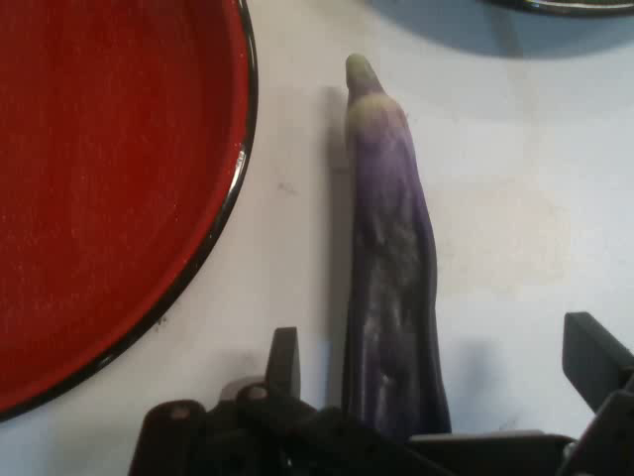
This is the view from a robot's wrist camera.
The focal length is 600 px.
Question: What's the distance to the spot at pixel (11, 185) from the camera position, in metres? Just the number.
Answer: 0.24

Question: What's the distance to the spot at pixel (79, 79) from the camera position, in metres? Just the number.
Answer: 0.24

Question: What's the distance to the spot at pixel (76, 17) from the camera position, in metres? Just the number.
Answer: 0.25

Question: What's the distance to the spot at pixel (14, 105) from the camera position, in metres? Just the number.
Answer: 0.24

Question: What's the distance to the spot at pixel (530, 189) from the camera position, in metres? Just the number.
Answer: 0.25

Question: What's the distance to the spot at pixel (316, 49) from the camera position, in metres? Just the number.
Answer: 0.25

